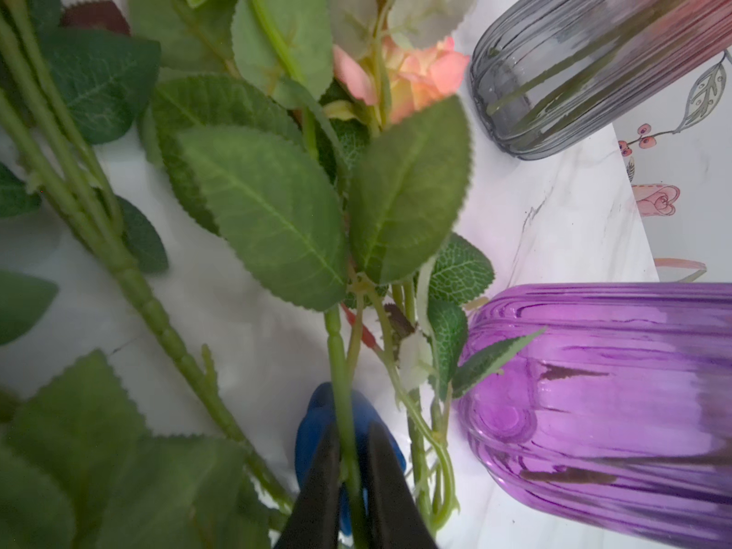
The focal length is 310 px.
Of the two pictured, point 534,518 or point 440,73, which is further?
point 534,518

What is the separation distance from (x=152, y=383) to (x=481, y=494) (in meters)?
0.17

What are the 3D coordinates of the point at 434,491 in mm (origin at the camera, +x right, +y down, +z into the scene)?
(23, 69, 107)

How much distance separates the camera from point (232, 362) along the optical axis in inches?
4.12

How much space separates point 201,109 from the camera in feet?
0.23

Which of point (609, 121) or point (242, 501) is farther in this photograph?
point (609, 121)

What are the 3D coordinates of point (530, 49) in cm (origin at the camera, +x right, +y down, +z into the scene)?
(10.4, -13.4, 19.6)

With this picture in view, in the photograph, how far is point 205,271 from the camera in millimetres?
104

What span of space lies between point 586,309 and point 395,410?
92 mm

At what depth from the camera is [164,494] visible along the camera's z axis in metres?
0.06

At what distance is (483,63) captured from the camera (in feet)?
0.71

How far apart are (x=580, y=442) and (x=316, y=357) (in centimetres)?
10.6

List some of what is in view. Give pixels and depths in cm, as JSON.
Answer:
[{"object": "blue-and-purple vase", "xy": [634, 405], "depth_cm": 11.0}]

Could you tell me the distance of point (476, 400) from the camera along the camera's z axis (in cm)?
14.9

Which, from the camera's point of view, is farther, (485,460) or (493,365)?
(485,460)

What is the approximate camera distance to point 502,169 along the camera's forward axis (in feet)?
0.77

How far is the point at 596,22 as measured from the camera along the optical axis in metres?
0.17

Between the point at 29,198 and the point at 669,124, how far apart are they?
651 mm
